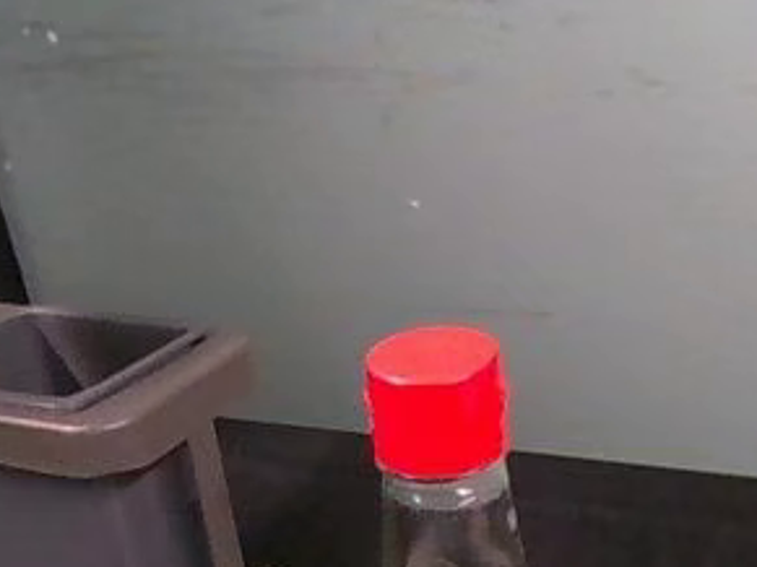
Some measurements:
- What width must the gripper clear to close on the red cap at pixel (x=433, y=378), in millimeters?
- approximately 30 millimeters
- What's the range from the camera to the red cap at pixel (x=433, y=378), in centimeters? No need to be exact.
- approximately 21 centimeters
